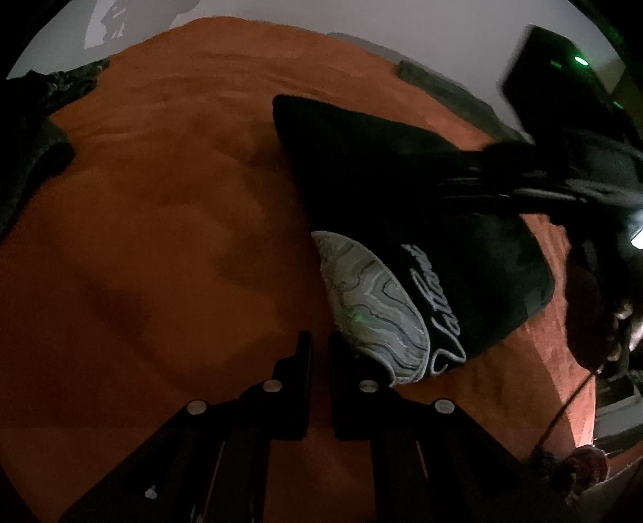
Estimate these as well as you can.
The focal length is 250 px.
How far from the camera would you say point (416, 80) is? No need to be exact.
527 millimetres
